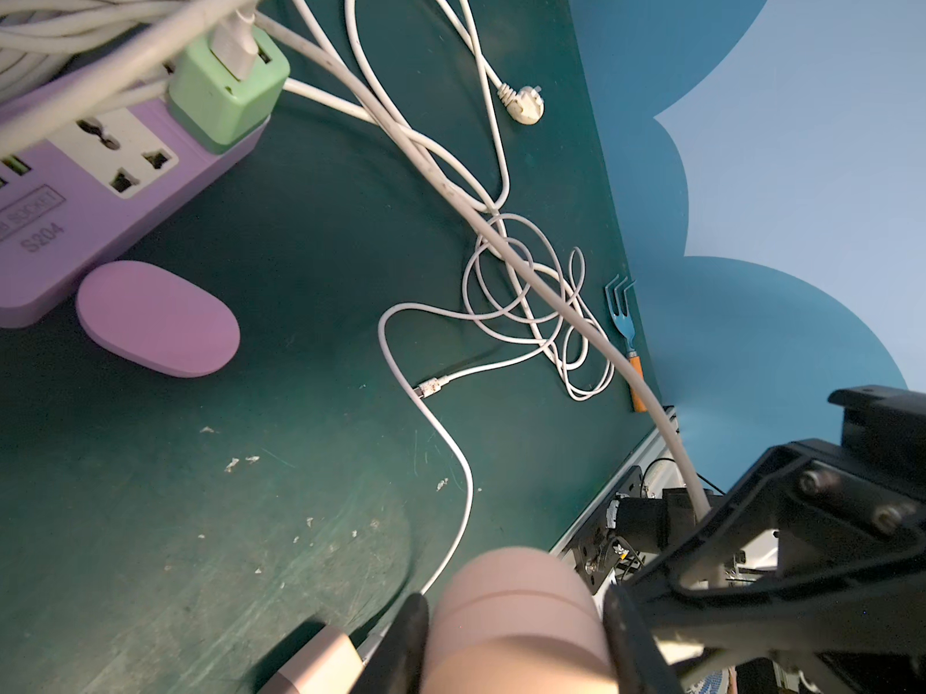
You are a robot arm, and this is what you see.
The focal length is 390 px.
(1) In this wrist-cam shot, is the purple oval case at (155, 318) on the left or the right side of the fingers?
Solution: Left.
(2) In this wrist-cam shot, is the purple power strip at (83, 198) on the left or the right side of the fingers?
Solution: Left.
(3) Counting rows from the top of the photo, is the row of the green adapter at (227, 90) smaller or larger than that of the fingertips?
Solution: Smaller.
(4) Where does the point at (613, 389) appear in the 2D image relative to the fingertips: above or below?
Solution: Above.
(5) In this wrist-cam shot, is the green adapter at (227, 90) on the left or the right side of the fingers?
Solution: Left.
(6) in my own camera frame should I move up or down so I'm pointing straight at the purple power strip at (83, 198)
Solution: Up.
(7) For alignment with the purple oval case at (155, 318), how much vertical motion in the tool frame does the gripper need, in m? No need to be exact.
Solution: Up: 0.03 m.
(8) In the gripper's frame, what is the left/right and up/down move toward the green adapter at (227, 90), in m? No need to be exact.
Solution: Left: 0.12 m; up: 0.12 m.
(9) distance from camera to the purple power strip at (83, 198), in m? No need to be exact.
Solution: 0.16 m.
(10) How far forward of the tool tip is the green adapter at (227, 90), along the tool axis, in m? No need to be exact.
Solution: 0.14 m.
